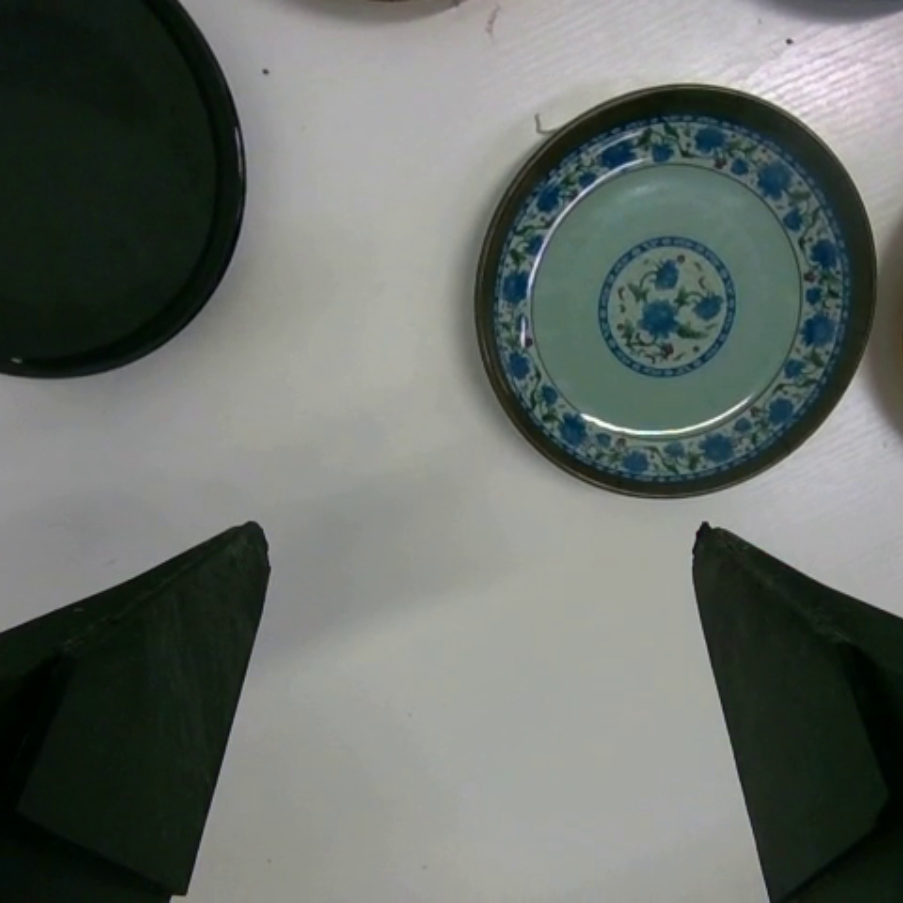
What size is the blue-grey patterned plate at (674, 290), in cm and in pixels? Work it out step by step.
True size ≈ 15.0 cm
Edge pixels: (675, 87), (675, 495)
Apparent size = 495 - 87 = 408 px
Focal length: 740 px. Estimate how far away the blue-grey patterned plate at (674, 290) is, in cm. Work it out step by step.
Distance = focal length × true size / apparent size = 740 × 15.0 / 408 = 27.2 cm
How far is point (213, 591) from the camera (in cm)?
12.3
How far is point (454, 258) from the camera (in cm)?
27.7
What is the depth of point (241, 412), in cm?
28.8
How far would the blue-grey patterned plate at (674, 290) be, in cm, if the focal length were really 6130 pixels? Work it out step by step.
Distance = focal length × true size / apparent size = 6130 × 15.0 / 408 = 225.4 cm
